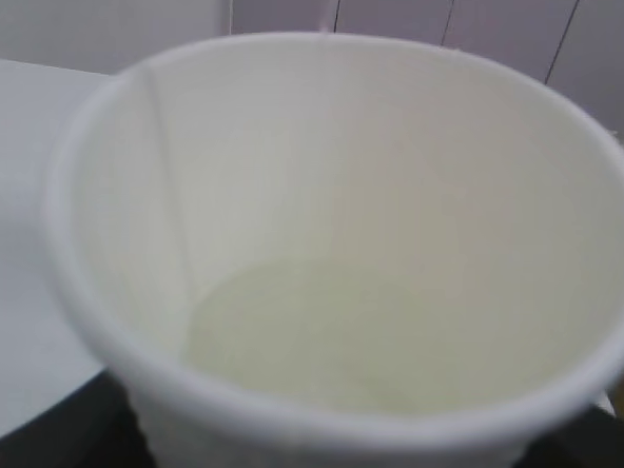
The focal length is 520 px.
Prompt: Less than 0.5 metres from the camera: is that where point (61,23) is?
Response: No

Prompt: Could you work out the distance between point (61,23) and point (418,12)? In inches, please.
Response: 41.4 inches

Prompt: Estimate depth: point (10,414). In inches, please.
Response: 8.6 inches

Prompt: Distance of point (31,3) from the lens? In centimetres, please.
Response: 65.9 centimetres

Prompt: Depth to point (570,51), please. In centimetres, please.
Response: 139.2 centimetres

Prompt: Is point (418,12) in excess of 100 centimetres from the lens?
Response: Yes

